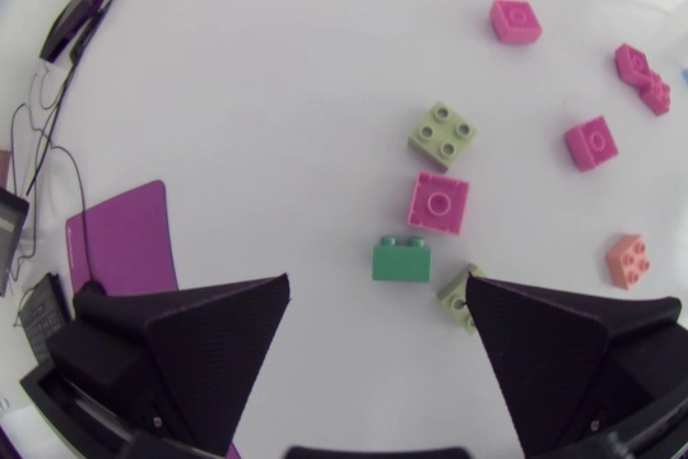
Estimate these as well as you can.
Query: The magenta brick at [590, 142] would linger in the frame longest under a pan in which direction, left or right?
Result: Right
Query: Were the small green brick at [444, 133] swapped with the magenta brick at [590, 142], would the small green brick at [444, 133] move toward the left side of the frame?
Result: No
